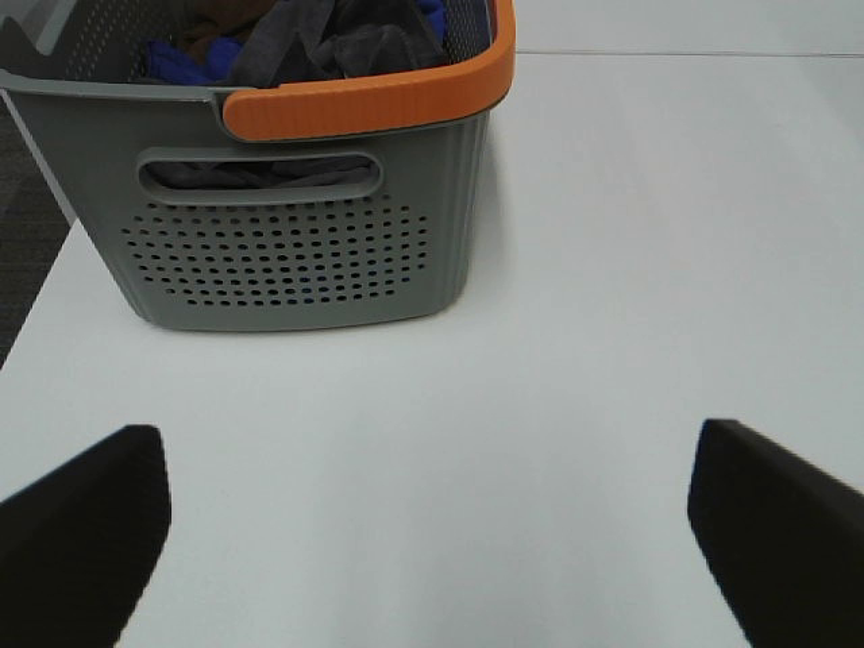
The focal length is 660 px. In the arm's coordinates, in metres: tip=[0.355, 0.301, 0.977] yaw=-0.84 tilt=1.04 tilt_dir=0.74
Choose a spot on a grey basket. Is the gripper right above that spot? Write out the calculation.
Grey basket: at (299, 258)
Where the gripper would land: below the image
Error right in the image ≈ -0.072 m
Error up in the image ≈ 0.207 m
Image right, in the arm's axes = (cos(yaw), sin(yaw)) = (cos(-0.84), sin(-0.84)) = (0.667, -0.745)
Image up, in the arm's axes = (-sin(yaw), cos(yaw)) = (0.745, 0.667)
Move = error right · image right + error up · image up = -0.072 · (0.667, -0.745) + 0.207 · (0.745, 0.667) = (0.106, 0.192) m
Goal = tip + move = (0.355, 0.301) + (0.106, 0.192) = (0.461, 0.493) m
Distance to move = √(0.106² + 0.192²) = 0.219 m
Lined up (within 0.02 m)? 0.219 ≥ 0.02, so no
